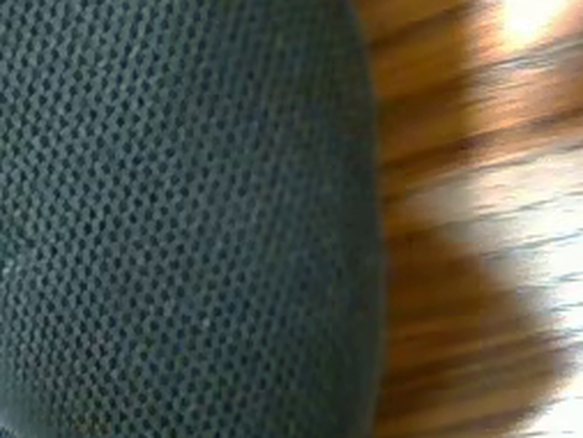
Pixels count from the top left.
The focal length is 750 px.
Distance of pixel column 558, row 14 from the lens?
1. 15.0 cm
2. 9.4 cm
2
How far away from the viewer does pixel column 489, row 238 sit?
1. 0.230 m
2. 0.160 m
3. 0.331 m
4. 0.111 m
4
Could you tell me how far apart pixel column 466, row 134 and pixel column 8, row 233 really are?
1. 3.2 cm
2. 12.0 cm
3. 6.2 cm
3
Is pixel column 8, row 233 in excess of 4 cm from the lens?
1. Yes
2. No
1
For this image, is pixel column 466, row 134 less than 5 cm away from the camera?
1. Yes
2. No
2
